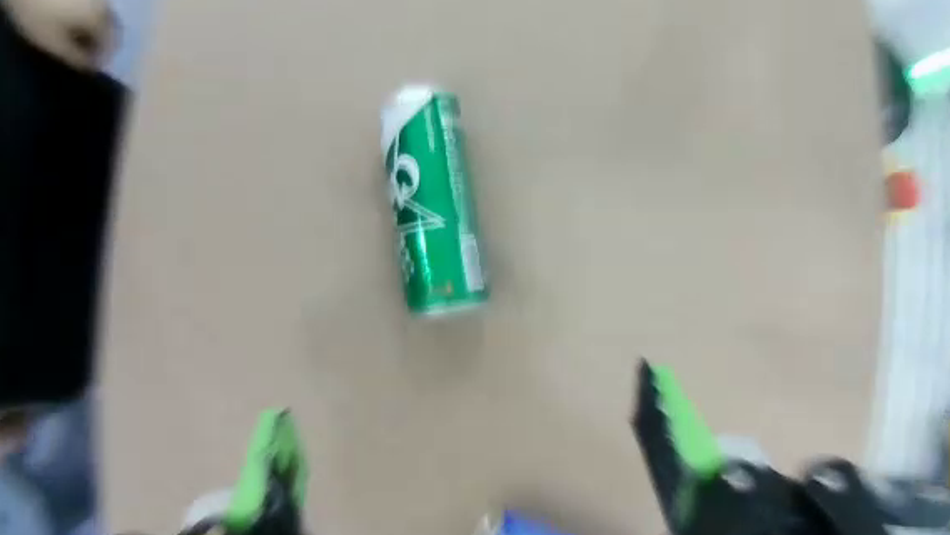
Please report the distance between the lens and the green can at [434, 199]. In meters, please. Approx. 0.346 meters.
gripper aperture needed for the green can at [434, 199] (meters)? Approx. 0.050 meters.
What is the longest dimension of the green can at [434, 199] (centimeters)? Approx. 13.6 centimeters.
